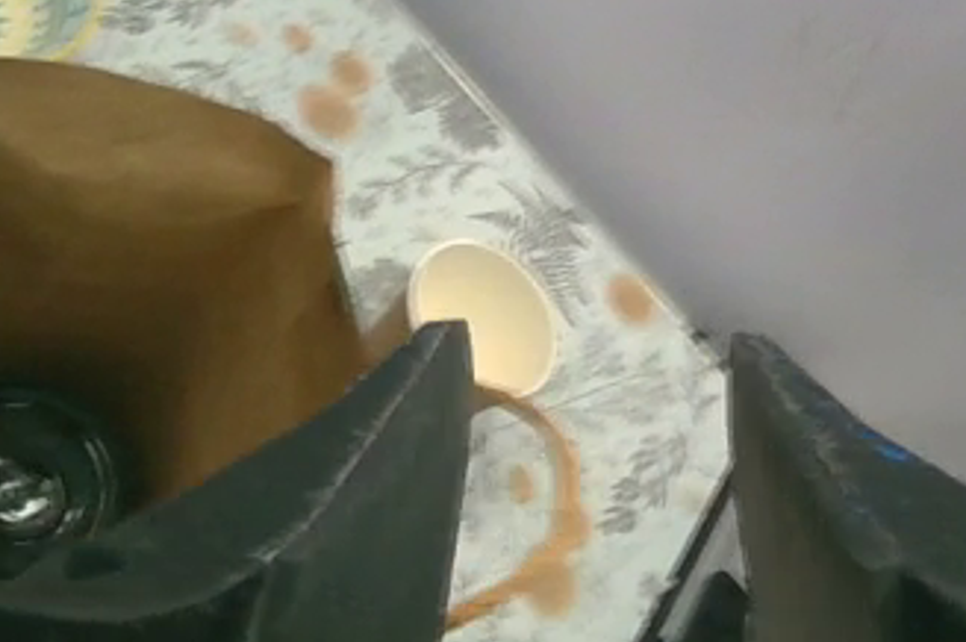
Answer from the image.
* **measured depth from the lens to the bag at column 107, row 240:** 13.6 in
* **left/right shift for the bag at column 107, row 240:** left: 5.8 in
